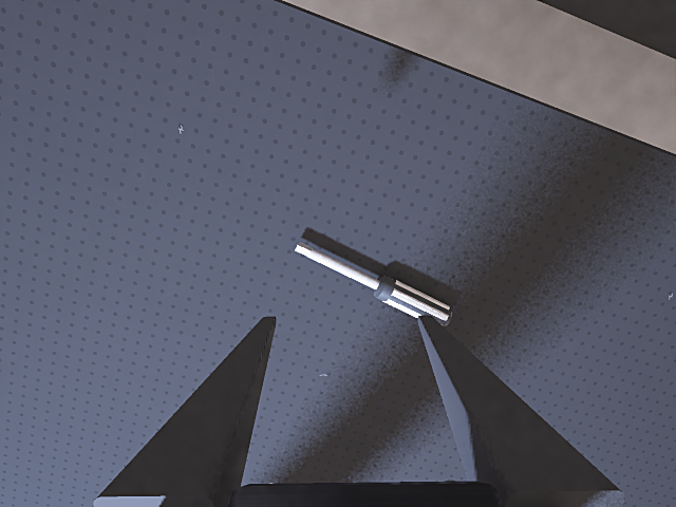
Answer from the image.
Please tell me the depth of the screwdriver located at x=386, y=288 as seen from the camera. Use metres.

about 0.282 metres

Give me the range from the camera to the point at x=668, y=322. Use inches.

about 12.4 inches

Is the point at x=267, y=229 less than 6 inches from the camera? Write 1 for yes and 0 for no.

0

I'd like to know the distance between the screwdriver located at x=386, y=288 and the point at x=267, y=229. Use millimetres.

about 94 millimetres

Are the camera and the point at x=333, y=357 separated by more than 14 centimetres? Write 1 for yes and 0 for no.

1

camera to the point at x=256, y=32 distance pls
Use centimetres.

about 24.2 centimetres

